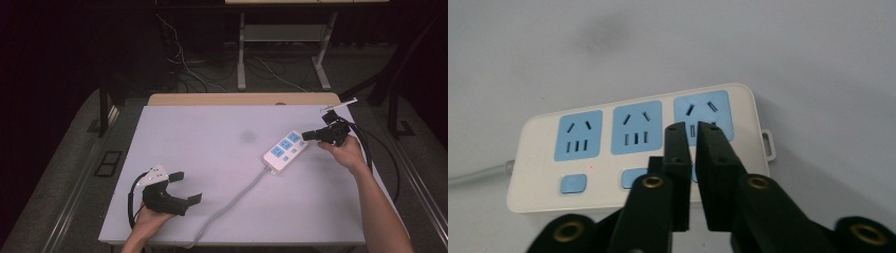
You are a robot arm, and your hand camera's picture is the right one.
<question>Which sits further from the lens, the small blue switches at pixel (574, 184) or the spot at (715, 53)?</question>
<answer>The spot at (715, 53), I'd say.</answer>
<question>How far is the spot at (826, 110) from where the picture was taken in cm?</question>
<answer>16.5 cm.</answer>
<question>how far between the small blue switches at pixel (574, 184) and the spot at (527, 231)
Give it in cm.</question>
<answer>Roughly 6.6 cm in a straight line.</answer>
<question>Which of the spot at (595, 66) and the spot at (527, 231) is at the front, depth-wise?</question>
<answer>I'd say the spot at (527, 231).</answer>
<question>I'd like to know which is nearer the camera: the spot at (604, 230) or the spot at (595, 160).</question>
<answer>The spot at (604, 230) is closest.</answer>
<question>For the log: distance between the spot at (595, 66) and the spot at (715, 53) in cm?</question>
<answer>That's roughly 11.0 cm.</answer>
